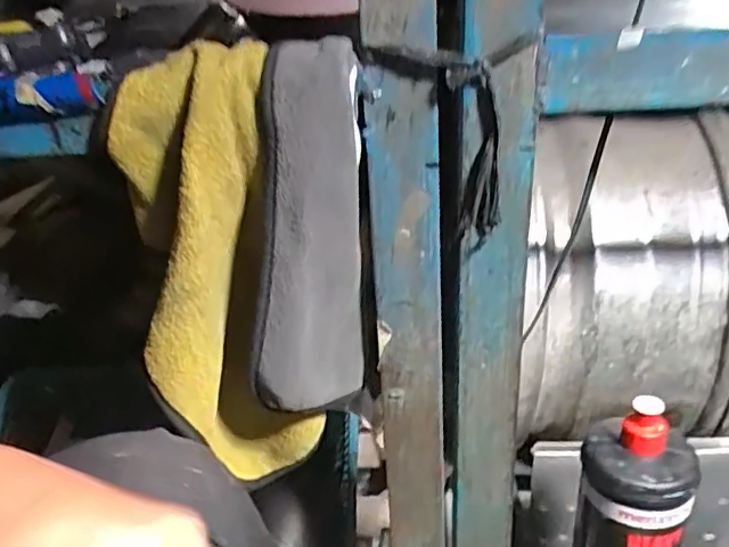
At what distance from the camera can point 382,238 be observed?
1.422 feet

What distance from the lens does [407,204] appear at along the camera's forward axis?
427 mm

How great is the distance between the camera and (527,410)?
2.336 ft

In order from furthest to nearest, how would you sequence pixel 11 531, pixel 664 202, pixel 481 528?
1. pixel 664 202
2. pixel 481 528
3. pixel 11 531

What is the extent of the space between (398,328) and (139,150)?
0.696ft

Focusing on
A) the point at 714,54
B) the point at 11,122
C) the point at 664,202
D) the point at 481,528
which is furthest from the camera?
the point at 664,202

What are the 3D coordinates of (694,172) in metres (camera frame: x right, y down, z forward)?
(0.336, -0.103, 0.658)

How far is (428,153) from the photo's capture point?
1.332 ft

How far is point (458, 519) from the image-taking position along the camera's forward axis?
0.53m

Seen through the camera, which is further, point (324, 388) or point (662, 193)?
point (662, 193)

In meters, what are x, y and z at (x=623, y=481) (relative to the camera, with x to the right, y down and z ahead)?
(0.186, 0.149, 0.462)

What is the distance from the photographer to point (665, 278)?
641 mm

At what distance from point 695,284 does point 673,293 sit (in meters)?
0.02

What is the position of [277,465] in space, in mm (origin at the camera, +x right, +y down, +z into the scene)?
(-70, 155, 522)

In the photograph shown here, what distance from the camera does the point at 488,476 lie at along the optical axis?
50.4 cm

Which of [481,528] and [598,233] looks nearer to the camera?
[481,528]

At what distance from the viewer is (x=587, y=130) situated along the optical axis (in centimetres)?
67.5

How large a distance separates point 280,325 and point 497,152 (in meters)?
0.17

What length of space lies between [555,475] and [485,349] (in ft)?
0.98

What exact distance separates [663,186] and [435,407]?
0.36 m

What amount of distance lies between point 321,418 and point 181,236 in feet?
0.65

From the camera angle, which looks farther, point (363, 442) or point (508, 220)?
point (363, 442)

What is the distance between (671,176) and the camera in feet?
2.17
